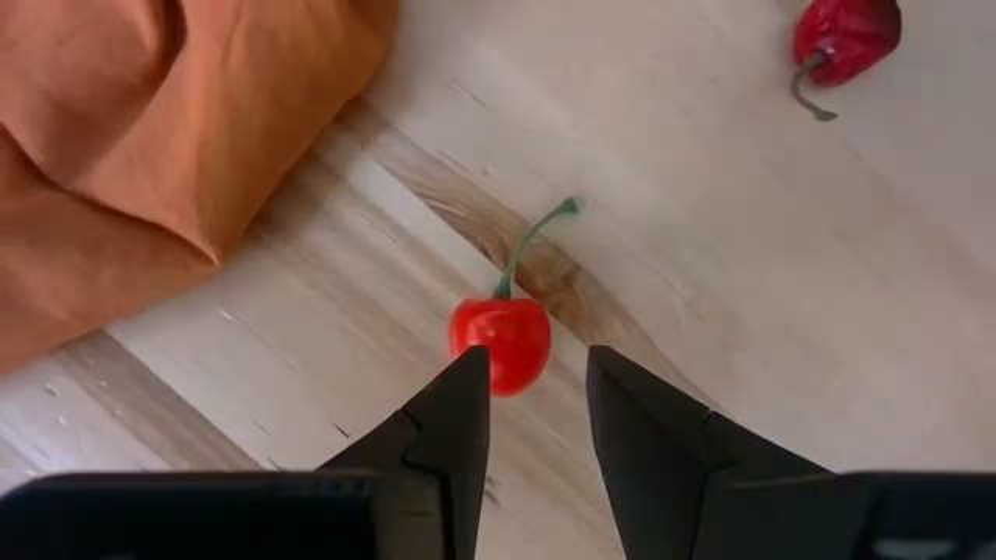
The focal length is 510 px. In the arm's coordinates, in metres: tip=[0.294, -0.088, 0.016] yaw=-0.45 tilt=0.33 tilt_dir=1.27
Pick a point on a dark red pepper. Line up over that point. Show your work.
Dark red pepper: pixel (841, 39)
Where the gripper would land: (545, 356)
Gap right in the picture ~ 0.073 m
Gap up in the picture ~ 0.079 m
Picture right, in the arm's axes = (cos(yaw), sin(yaw)) = (cos(-0.45), sin(-0.45)) = (0.900, -0.435)
Picture up, in the arm's axes = (-sin(yaw), cos(yaw)) = (0.435, 0.900)
Move = gap right * picture right + gap up * picture up = 0.073 * (0.900, -0.435) + 0.079 * (0.435, 0.900) = (0.100, 0.039) m
Target = tip + move = (0.294, -0.088) + (0.100, 0.039) = (0.394, -0.049) m
Distance to move = sqrt(0.100**2 + 0.039**2) = 0.107 m
Lined up before the move (within 0.02 m)? 0.107 >= 0.02, so no
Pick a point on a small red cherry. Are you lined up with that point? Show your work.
Small red cherry: pixel (501, 339)
Where the gripper would land: (545, 356)
Gap right in the picture ~ -0.011 m
Gap up in the picture ~ 0.006 m
Picture right, in the arm's axes = (cos(yaw), sin(yaw)) = (cos(-0.45), sin(-0.45)) = (0.900, -0.435)
Picture up, in the arm's axes = (-sin(yaw), cos(yaw)) = (0.435, 0.900)
Move = gap right * picture right + gap up * picture up = -0.011 * (0.900, -0.435) + 0.006 * (0.435, 0.900) = (-0.007, 0.010) m
Target = tip + move = (0.294, -0.088) + (-0.007, 0.010) = (0.287, -0.078) m
Distance to move = sqrt((-0.007)**2 + 0.010**2) = 0.012 m
Lined up (within 0.02 m)? 0.012 < 0.02, so yes
